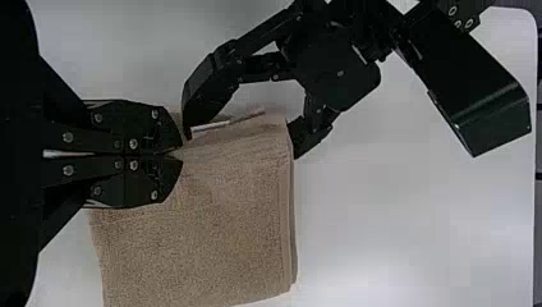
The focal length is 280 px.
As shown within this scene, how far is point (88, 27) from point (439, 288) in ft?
1.865

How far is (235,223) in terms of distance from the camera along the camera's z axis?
279mm

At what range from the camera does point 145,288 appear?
0.260 m

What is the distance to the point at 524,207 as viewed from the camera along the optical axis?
0.475 meters

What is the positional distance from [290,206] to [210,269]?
103 mm

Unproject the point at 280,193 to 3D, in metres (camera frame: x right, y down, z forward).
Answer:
(0.005, 0.042, 0.279)

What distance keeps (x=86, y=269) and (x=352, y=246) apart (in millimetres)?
307

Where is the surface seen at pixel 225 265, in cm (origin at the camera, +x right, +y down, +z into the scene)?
(-5.1, 11.5, 28.3)

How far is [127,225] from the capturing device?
24.9 centimetres

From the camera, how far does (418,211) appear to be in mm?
402

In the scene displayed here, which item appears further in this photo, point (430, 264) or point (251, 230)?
point (430, 264)

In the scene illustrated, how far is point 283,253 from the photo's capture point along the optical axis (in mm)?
296

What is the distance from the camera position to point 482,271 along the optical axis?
17.84 inches

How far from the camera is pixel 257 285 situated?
294 mm

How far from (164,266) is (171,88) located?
0.177 m

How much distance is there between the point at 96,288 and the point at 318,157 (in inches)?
10.94

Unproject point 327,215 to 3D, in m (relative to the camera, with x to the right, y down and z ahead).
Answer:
(0.068, 0.081, 0.356)

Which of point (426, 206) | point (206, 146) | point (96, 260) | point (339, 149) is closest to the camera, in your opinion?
point (206, 146)

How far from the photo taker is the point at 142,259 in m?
0.256

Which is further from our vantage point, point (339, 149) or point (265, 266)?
point (339, 149)

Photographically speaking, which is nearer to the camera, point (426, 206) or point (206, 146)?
point (206, 146)

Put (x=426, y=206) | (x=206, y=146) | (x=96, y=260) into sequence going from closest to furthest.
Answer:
(x=206, y=146) → (x=96, y=260) → (x=426, y=206)

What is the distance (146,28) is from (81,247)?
0.749 ft
